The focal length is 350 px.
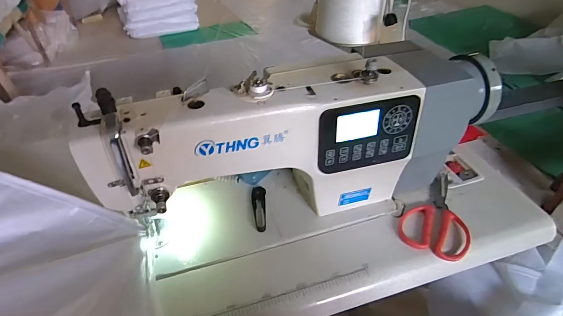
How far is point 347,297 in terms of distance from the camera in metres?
0.508

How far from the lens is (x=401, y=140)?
1.718ft

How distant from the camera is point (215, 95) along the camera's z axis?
462 mm

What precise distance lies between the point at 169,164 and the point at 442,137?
0.441m

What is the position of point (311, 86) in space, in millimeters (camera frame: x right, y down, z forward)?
(41, -97, 479)

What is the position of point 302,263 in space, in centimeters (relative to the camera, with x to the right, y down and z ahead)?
(3.0, 15.8, 52.7)

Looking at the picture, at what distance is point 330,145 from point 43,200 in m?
0.457

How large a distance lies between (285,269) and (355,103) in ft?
0.843

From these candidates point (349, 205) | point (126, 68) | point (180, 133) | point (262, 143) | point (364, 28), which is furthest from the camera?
point (126, 68)

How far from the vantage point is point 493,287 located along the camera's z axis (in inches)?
29.10

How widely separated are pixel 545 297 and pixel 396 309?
0.553 metres

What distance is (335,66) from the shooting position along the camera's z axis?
532 mm

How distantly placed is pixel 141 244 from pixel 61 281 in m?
0.114

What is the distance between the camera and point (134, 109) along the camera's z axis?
43.1cm

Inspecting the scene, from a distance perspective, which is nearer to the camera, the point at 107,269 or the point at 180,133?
the point at 180,133

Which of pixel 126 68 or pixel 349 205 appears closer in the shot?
pixel 349 205

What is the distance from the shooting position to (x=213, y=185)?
2.142ft

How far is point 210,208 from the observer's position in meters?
0.615

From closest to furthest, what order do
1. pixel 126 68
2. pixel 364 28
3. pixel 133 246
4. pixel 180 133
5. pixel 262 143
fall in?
1. pixel 180 133
2. pixel 262 143
3. pixel 133 246
4. pixel 364 28
5. pixel 126 68

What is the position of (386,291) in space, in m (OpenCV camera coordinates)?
(0.154, 0.197, 0.523)

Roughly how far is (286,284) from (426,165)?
1.076 feet

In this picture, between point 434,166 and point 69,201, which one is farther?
point 434,166

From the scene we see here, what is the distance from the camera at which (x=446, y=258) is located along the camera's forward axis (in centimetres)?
54.8
